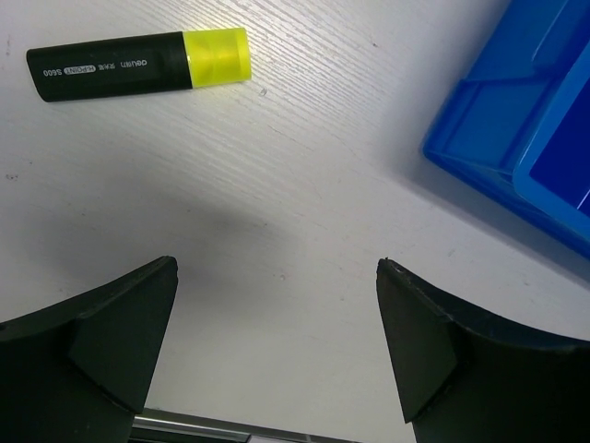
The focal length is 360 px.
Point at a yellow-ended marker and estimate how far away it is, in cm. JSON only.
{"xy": [194, 59], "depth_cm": 18.0}
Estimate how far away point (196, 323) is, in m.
0.252
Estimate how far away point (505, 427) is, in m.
0.065
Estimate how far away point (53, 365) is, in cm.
7.4
